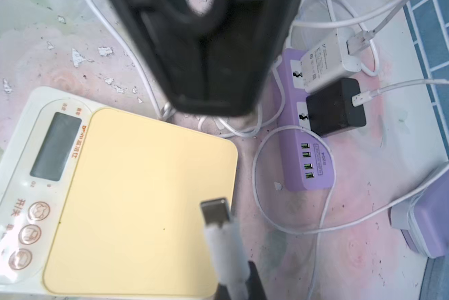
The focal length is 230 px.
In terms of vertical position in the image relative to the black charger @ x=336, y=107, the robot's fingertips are further down.
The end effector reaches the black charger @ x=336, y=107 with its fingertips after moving 10.5 cm right, 1.2 cm up and 16.4 cm forward.
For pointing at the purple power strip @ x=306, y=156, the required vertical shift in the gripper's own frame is down.
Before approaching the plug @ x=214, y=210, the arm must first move 0.7 cm left and 2.9 cm up.
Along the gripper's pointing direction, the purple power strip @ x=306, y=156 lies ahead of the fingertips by 16.8 cm.
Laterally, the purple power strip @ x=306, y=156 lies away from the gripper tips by 8.3 cm right.
